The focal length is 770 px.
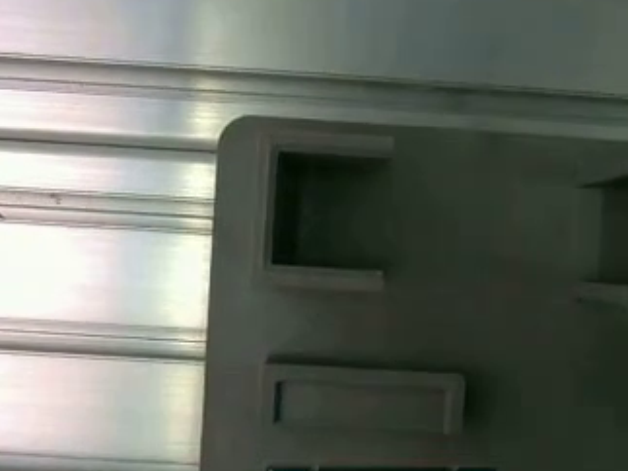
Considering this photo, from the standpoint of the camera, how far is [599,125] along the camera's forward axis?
23.6 centimetres

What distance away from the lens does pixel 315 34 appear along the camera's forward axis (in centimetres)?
23.4

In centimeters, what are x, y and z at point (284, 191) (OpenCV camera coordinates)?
(-0.8, -1.2, 22.0)

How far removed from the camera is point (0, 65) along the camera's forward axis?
0.772ft

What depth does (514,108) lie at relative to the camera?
0.236 meters

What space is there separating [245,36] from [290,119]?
0.029 meters

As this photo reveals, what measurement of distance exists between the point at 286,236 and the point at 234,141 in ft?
0.110

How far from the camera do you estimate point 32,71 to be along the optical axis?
0.236m

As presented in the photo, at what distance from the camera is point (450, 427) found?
0.215 metres

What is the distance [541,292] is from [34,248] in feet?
0.503

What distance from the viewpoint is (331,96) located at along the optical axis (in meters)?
0.236

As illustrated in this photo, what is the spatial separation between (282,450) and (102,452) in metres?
0.056

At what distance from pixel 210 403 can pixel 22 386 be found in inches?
2.31

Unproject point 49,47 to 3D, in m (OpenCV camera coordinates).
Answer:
(-0.079, -0.056, 0.234)

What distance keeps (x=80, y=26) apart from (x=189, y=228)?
2.70 inches

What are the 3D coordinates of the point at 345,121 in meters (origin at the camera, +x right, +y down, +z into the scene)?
(0.009, -0.034, 0.232)

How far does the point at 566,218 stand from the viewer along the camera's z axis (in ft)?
0.748

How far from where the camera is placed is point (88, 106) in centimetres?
23.4
